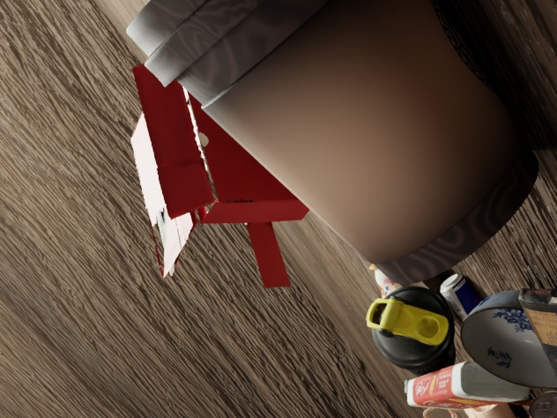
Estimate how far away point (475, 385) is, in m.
0.897
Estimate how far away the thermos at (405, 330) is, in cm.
99.7
